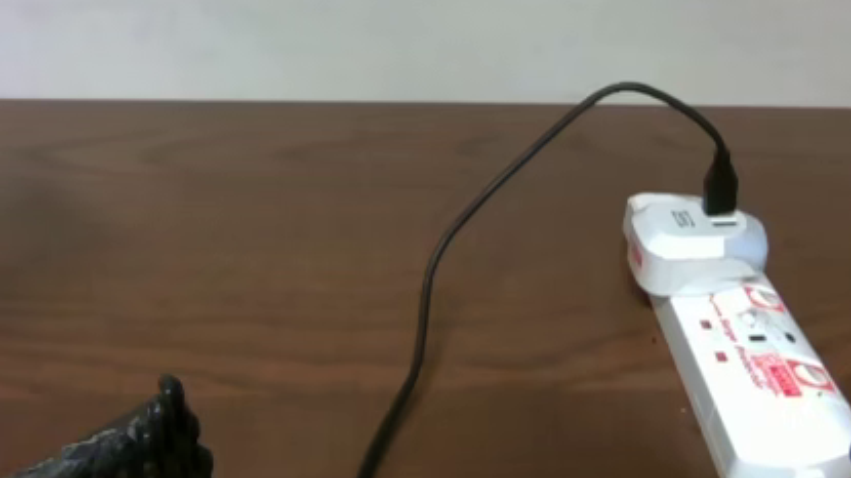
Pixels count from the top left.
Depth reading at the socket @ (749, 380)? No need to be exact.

29cm

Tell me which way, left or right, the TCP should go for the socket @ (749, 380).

right

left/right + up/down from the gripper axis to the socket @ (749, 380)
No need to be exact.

10cm right, then 12cm down

